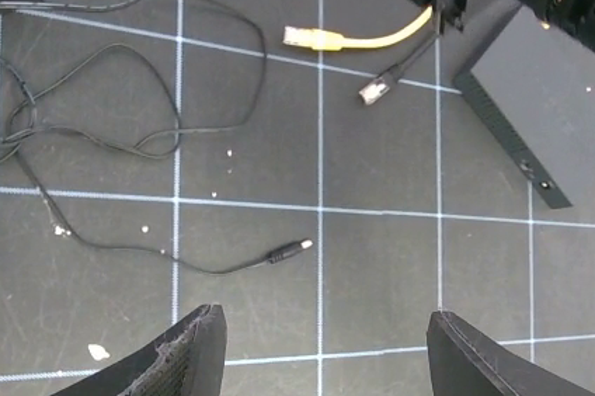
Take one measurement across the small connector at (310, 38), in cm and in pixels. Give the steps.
Actual size ≈ 4.5 cm
Opposite edges: (283, 37), (342, 41)
Size in pixels = √((342 − 283)² + (41 − 37)²) = 59 px
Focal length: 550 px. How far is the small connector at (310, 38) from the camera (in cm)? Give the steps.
Distance from the camera = focal length × actual size ÷ size in pixels = 550 × 4.5 ÷ 59 = 41.9 cm
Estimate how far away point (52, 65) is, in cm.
33.0
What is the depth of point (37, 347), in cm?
32.0
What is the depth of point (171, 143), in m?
0.361
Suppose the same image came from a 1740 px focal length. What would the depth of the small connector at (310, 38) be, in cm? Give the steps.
Distance from the camera = focal length × actual size ÷ size in pixels = 1740 × 4.5 ÷ 59 = 132.7 cm
